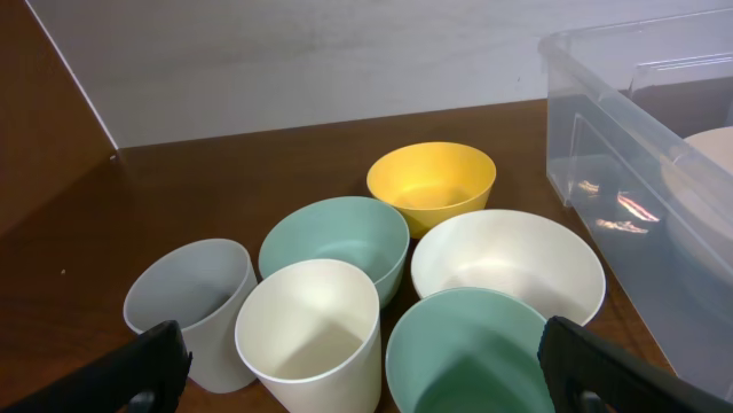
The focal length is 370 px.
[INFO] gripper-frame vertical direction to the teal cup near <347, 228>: Down.
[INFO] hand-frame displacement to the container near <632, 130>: 141 mm to the right; 23 mm up; 124 mm forward.
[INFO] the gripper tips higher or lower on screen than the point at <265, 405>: Higher.
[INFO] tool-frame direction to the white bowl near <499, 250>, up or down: Down.
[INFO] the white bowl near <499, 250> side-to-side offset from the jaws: 105 mm to the right.
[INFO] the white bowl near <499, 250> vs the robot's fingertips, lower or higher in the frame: Higher.
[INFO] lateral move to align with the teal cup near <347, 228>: 19 mm to the left.
